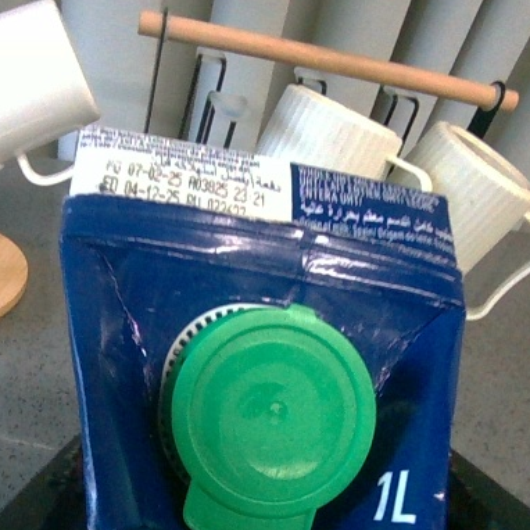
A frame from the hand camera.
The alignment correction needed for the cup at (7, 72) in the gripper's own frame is 9.9 cm left and 4.2 cm up.
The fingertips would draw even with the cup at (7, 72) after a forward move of 21.6 cm.
